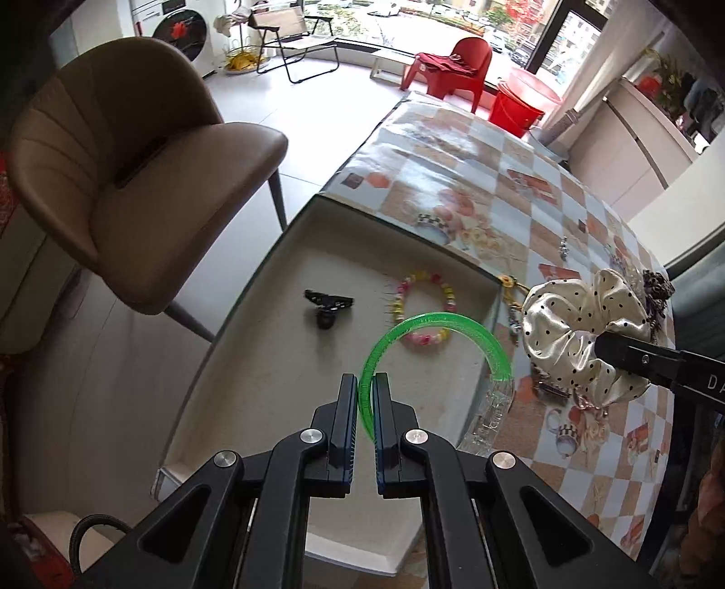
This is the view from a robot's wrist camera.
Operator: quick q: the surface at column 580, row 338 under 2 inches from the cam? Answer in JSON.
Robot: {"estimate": false}
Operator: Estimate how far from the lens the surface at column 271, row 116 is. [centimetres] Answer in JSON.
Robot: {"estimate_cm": 119.1}
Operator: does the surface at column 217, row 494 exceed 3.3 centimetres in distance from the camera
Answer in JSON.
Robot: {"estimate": true}
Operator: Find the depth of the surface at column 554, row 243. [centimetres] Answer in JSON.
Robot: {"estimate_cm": 34.3}
